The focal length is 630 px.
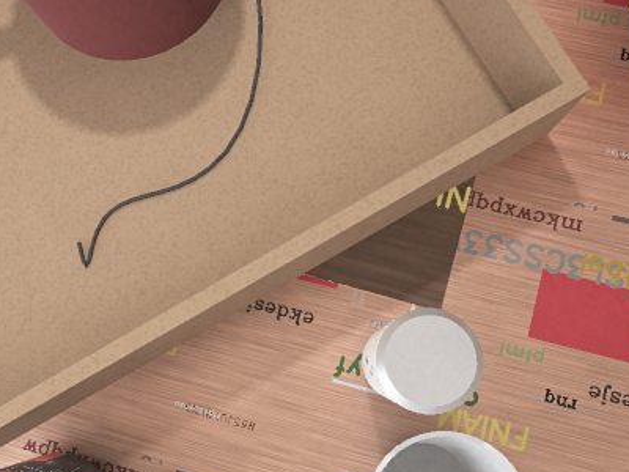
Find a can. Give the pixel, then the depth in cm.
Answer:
(425, 361), 31.3 cm

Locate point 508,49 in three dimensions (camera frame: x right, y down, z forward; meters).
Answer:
(0.128, -0.122, 0.442)

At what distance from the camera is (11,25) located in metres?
0.500

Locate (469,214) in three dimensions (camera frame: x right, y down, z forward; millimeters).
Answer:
(110, -14, 464)

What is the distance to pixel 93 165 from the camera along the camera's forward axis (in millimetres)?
475

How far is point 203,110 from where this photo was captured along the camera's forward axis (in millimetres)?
482

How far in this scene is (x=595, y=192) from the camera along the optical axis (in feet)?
1.528

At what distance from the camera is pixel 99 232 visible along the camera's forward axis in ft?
1.524

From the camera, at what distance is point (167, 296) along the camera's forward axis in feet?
1.488

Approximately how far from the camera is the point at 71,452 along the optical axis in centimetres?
43.5

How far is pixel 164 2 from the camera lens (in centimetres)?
43.7
